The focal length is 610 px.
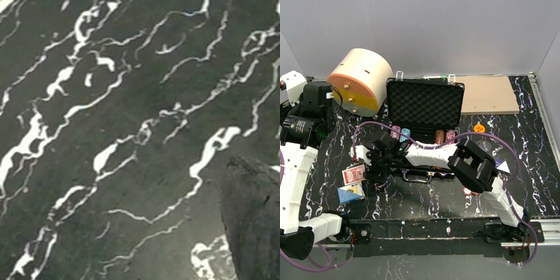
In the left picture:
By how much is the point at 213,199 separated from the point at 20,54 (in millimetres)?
191

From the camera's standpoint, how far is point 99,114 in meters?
0.484

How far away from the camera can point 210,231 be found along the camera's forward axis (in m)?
0.468

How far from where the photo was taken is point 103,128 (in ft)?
1.580

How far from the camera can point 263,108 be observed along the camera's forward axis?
0.490m

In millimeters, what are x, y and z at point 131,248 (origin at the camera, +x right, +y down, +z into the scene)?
(-8, 80, 463)

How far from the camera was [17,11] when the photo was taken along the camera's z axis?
1.642 feet

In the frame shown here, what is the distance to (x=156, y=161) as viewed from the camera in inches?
18.82

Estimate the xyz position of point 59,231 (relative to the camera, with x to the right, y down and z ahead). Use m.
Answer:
(-0.062, 0.069, 0.464)

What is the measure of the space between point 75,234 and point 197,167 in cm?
10.6

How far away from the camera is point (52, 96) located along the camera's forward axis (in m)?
0.486

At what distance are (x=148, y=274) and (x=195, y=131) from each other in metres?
0.114

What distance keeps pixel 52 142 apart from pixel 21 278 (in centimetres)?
10.5

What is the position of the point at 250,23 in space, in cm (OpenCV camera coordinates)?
(8.8, -9.5, 50.4)

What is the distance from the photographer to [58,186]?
0.471m

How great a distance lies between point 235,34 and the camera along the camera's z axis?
502 millimetres
